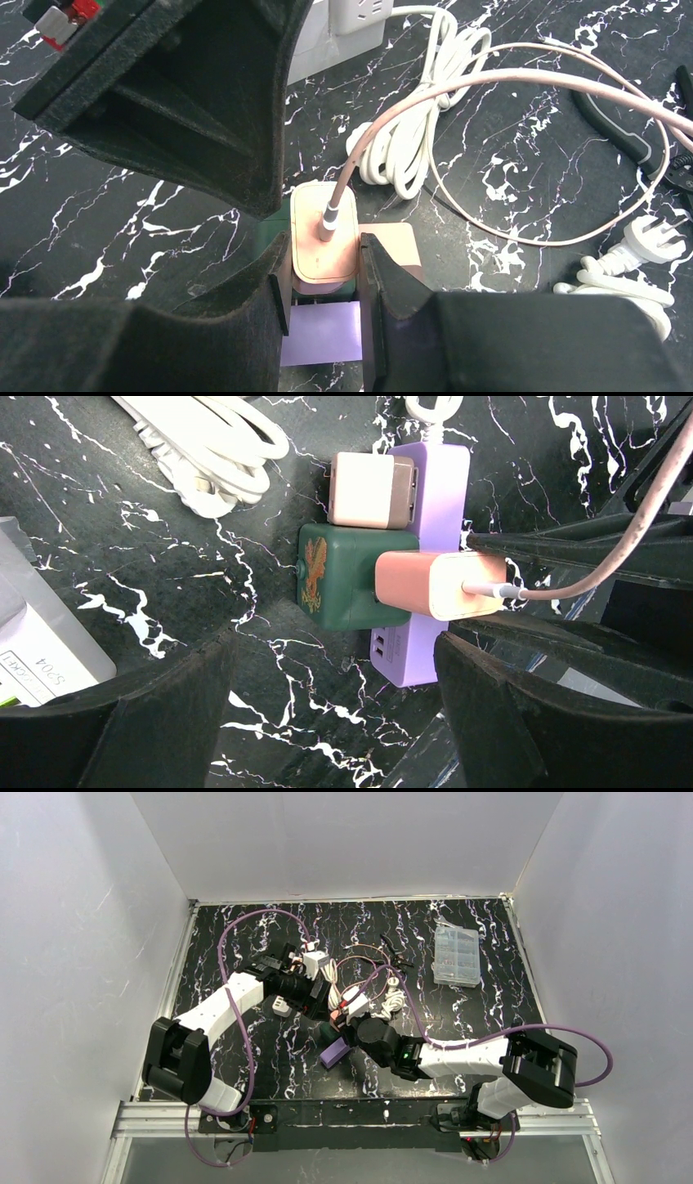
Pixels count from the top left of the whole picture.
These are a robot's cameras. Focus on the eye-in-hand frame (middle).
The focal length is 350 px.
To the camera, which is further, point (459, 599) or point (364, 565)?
point (364, 565)

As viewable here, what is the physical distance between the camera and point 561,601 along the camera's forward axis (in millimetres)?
364

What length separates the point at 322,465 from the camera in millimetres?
225

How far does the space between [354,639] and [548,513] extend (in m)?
0.214

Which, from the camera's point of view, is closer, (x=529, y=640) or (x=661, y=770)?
(x=661, y=770)

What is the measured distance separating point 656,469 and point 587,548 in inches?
13.87

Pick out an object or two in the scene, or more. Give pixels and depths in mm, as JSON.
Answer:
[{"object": "green adapter", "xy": [339, 587], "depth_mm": 187}, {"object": "beige adapter", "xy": [368, 489], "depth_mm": 197}]

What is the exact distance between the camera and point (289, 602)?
24.0 cm

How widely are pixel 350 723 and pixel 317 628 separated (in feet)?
0.303

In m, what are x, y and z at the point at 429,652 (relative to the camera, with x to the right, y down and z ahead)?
(0.059, 0.038, 0.234)

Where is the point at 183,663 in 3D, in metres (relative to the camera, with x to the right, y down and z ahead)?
(-0.045, 0.020, 0.101)

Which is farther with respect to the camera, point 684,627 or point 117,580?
point 117,580

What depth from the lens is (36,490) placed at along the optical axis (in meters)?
0.171

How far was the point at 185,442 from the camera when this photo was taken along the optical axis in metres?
0.159

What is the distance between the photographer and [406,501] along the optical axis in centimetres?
20.3

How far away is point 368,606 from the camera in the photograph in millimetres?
196

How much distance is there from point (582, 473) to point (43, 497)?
0.407 m

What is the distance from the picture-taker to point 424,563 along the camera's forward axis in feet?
0.462
